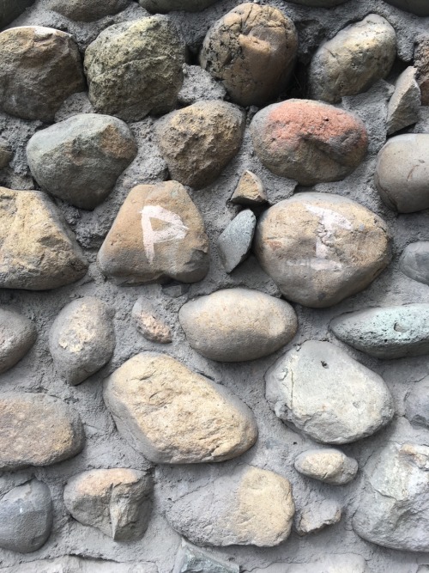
How far is the rounded stone at (321, 247) located from the river rock at (176, 412), in centimeters? Leave out the unit. Answer: 30.0
the depth at the gray stone at (327, 393), in centimeters? Leave out the unit. Answer: 84.0
what depth is the river rock at (176, 412) at
Report lengths in centimeters. Leave out the unit. Answer: 84.6
I'd like the distance from the camera to the rounded stone at (321, 247). Report lengths in centimeters. Leave out the unit. Answer: 84.8
Tell me how far into the scene the spot at pixel (333, 265) sits, measured from the camera. Report lengths in centimeters. Leave out the unit. Answer: 84.4
Find the distance between the spot at pixel (326, 114) and the camera. Report lengths in centimeters. Leave out the unit. Answer: 87.4
